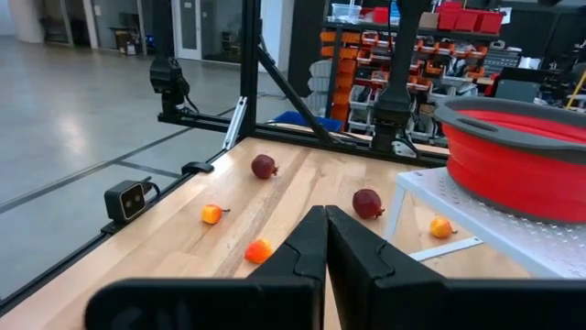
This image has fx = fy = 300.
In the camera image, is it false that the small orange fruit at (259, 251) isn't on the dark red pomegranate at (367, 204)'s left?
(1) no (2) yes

2

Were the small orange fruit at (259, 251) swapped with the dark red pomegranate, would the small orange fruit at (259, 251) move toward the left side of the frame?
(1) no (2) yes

1

